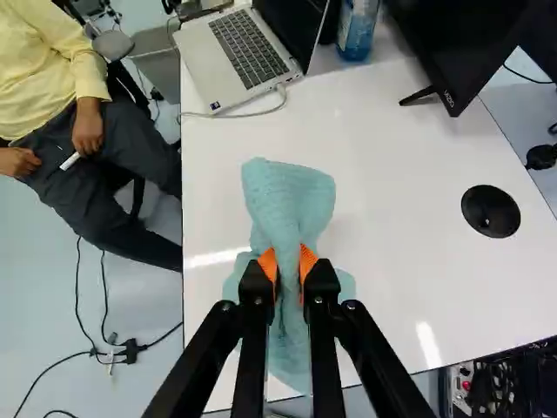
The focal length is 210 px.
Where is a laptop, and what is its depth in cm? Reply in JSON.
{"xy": [244, 50], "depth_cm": 49.1}
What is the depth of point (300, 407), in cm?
78.5
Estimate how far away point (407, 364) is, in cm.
25.9
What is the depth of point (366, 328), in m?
0.108
